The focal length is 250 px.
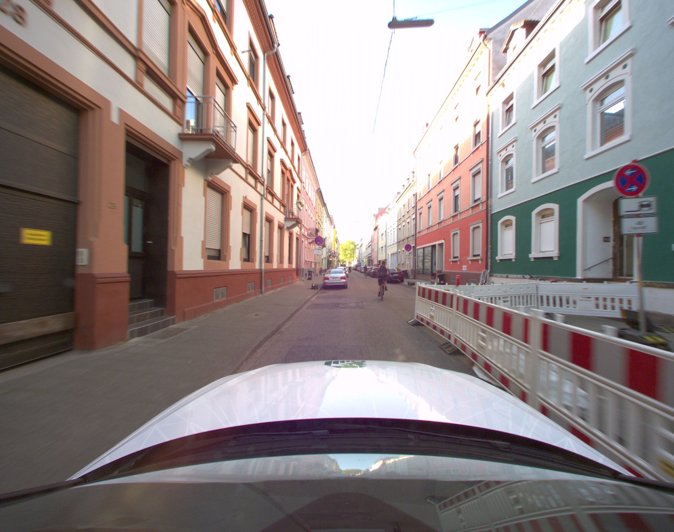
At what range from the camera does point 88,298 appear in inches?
159

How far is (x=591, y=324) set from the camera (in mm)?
6585

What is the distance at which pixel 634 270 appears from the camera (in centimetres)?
693

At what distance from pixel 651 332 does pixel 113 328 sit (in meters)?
11.0

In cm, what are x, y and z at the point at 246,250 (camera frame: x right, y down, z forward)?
(-420, -61, 1107)

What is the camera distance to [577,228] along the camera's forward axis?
866 centimetres

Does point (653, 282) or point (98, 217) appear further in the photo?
point (653, 282)

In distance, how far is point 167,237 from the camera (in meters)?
5.93

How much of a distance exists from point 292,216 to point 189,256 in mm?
12849

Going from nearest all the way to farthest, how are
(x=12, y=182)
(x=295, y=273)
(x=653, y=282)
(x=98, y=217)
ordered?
(x=12, y=182) → (x=98, y=217) → (x=653, y=282) → (x=295, y=273)

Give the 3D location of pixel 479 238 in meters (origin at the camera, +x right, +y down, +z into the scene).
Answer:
(8.29, -1.57, 15.16)

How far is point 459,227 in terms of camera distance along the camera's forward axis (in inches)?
687

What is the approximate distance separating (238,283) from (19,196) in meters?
6.26

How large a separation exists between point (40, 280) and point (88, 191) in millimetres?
1452

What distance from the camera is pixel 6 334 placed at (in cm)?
312

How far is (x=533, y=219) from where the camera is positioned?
10.6 metres

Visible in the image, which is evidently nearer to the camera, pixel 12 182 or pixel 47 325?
pixel 12 182

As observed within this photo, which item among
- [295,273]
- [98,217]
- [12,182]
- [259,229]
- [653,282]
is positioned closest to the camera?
[12,182]

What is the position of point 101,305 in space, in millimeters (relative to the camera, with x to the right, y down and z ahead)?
(-3848, 640, 4032)

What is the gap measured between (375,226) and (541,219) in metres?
57.0

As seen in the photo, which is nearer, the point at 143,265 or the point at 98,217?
the point at 98,217

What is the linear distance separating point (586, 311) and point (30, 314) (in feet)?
38.9

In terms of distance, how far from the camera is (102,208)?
409 cm
